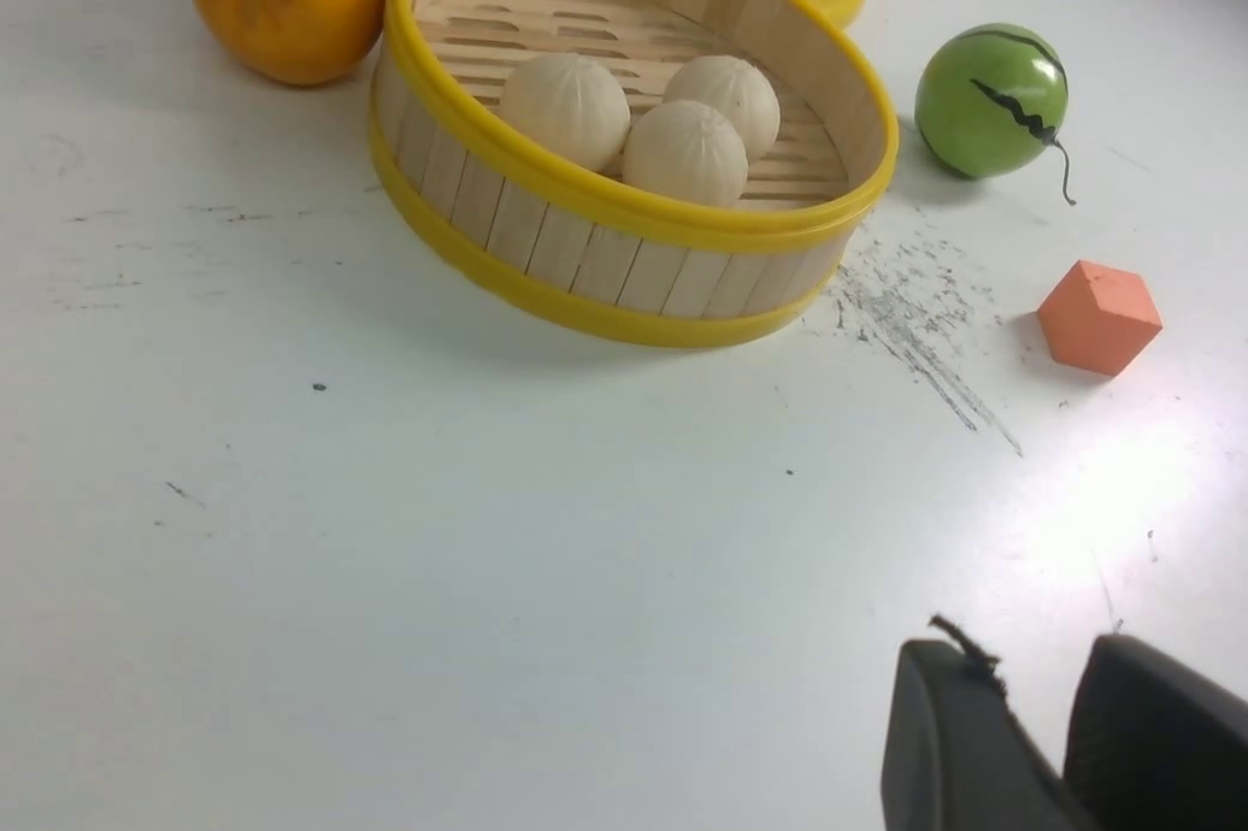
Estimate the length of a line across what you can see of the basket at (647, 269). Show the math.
Actual size ≈ 21.3 cm
Edge pixels: (378, 173), (892, 173)
Apparent size = 892 - 378 = 514 px
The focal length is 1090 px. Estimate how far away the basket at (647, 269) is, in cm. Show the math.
Distance = focal length × actual size / apparent size = 1090 × 21.3 / 514 = 45.2 cm
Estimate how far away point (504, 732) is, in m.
0.32
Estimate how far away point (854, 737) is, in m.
0.36
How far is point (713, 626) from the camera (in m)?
0.37
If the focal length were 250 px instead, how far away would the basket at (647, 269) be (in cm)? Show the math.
Distance = focal length × actual size / apparent size = 250 × 21.3 / 514 = 10.4 cm
